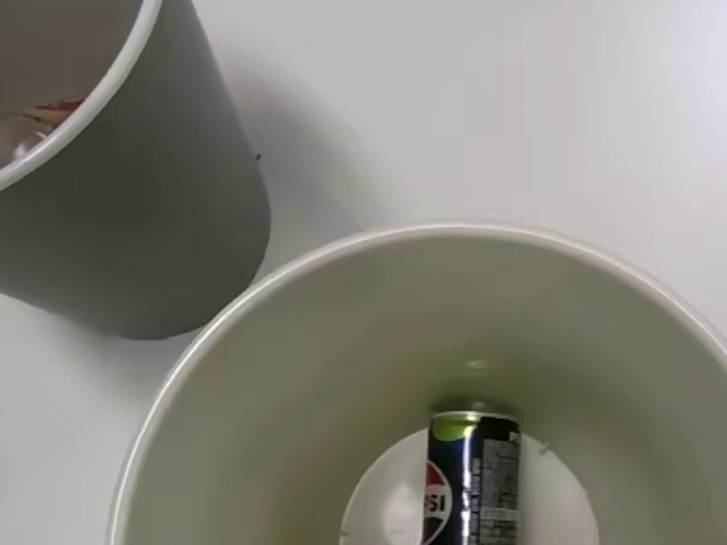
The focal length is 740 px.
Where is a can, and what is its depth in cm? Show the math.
Location: (473, 508)
Edge pixels: (423, 504), (518, 507)
Apparent size = √((518 − 423)² + (507 − 504)²) = 95 px
Physical size ≈ 4.9 cm
Depth = focal length × physical size ÷ apparent size = 740 × 4.9 ÷ 95 = 38.2 cm
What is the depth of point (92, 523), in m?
0.446
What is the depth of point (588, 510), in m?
0.410
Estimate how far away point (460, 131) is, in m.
0.483
